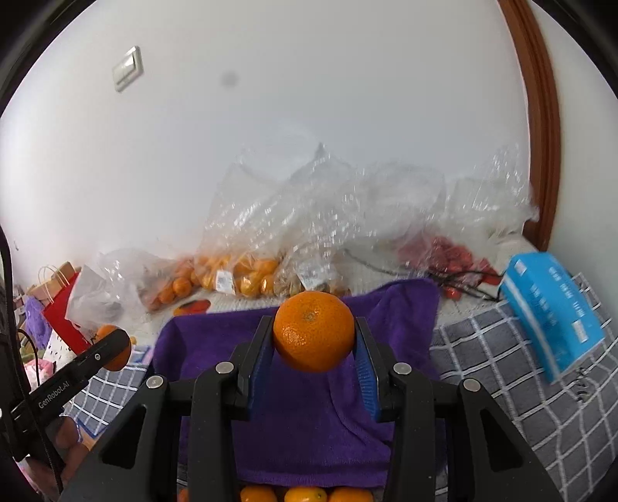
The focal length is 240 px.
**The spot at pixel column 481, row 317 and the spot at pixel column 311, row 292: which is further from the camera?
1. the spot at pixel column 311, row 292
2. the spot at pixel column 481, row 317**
2

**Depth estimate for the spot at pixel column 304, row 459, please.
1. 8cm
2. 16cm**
2

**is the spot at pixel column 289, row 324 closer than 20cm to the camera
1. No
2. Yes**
2

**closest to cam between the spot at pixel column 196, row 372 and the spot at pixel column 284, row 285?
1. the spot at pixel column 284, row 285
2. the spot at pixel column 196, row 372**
2

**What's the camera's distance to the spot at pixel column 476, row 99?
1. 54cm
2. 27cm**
2

